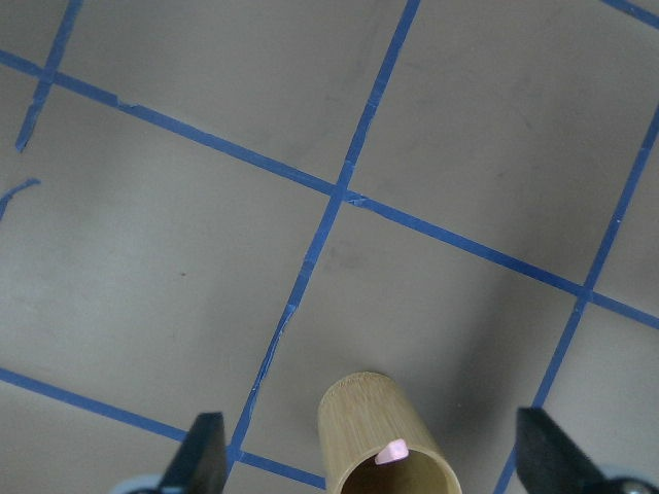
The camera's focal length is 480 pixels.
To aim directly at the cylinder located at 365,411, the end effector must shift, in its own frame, down.
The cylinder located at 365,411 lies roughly 7 in from the fingertips.
